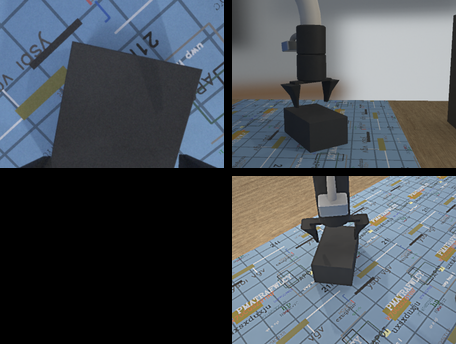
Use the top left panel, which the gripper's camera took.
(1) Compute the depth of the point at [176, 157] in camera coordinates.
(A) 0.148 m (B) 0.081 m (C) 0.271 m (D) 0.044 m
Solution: (A)
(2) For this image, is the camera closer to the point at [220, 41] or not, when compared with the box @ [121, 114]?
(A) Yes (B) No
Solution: (B)
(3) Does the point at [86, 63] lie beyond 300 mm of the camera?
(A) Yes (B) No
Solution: (B)
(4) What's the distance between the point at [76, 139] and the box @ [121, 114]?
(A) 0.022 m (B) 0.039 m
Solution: (B)
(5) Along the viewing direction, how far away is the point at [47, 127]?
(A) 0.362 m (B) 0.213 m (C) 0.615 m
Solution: (B)
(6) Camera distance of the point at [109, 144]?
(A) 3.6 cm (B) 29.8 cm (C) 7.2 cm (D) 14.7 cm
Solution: (D)
